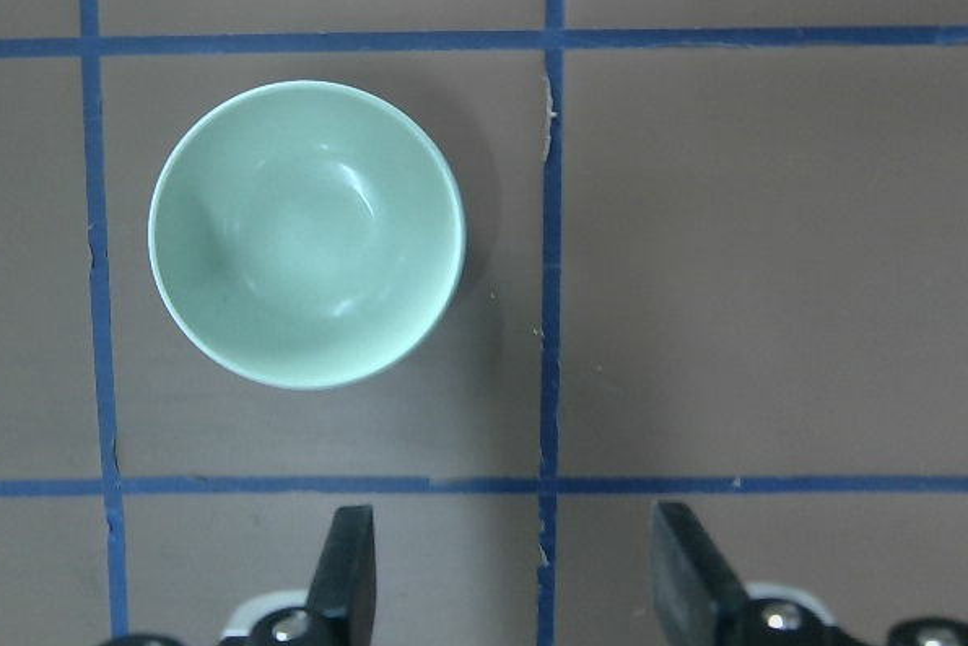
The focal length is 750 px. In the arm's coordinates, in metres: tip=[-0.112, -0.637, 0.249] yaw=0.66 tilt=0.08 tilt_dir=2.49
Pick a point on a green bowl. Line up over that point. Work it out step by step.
Green bowl: pixel (308, 222)
Spot straight below the gripper: (488, 361)
Offset right in the image ≈ -0.093 m
Offset up in the image ≈ 0.077 m
Image right, in the arm's axes = (cos(yaw), sin(yaw)) = (cos(0.66), sin(0.66)) = (0.790, 0.613)
Image up, in the arm's axes = (-sin(yaw), cos(yaw)) = (-0.613, 0.790)
Move = offset right × image right + offset up × image up = -0.093 × (0.790, 0.613) + 0.077 × (-0.613, 0.790) = (-0.121, 0.004) m
Goal = tip + move = (-0.112, -0.637) + (-0.121, 0.004) = (-0.233, -0.633) m
Length of the move = √((-0.121)² + 0.004²) = 0.121 m
Lined up before the move (within 0.02 m)? 0.121 ≥ 0.02, so no
